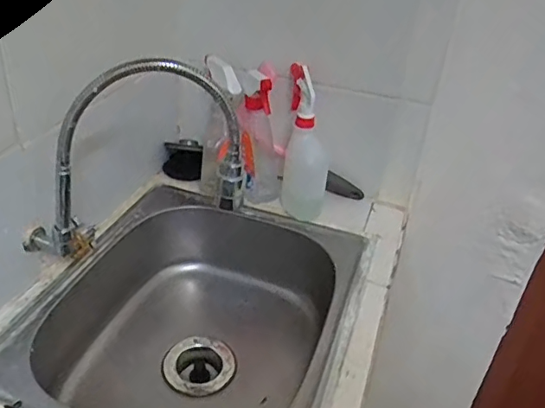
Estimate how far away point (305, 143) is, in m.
0.86
